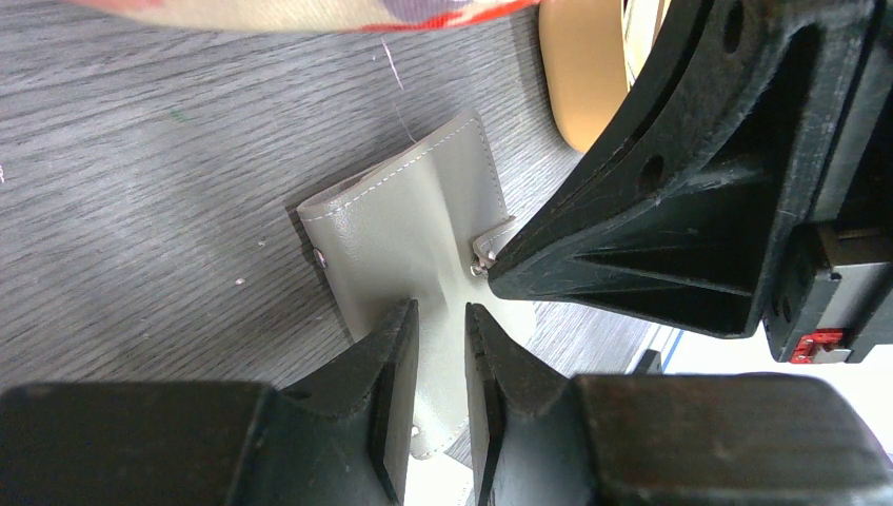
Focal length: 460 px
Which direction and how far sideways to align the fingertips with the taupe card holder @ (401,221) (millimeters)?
11 mm to the left
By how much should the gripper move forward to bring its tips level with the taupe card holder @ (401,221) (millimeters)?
16 mm
